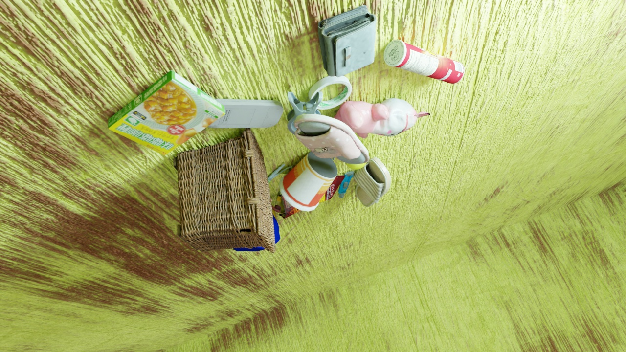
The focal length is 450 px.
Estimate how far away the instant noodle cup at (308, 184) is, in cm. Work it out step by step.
Edges: (329, 158), (297, 209)
Real size across the line of sight: about 15.9 cm
Apparent size = sqrt((329 - 297)^2 + (209 - 158)^2) = 60 px
Depth = focal length * real size / apparent size = 450 * 15.9 / 60 = 119.2 cm
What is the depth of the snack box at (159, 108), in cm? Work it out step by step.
Edges: (108, 127), (224, 109)
Real size across the line of sight: about 21.8 cm
Apparent size = sqrt((224 - 108)^2 + (127 - 109)^2) = 117 px
Depth = focal length * real size / apparent size = 450 * 21.8 / 117 = 83.8 cm
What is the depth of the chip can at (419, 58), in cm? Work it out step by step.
Edges: (384, 49), (464, 72)
Real size across the line of sight: about 17.4 cm
Apparent size = sqrt((464 - 384)^2 + (72 - 49)^2) = 83 px
Depth = focal length * real size / apparent size = 450 * 17.4 / 83 = 94.3 cm
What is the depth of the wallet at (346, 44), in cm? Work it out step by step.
Edges: (345, 12), (345, 74)
Real size across the line of sight: about 11.3 cm
Apparent size = 74 - 12 = 62 px
Depth = focal length * real size / apparent size = 450 * 11.3 / 62 = 82.0 cm
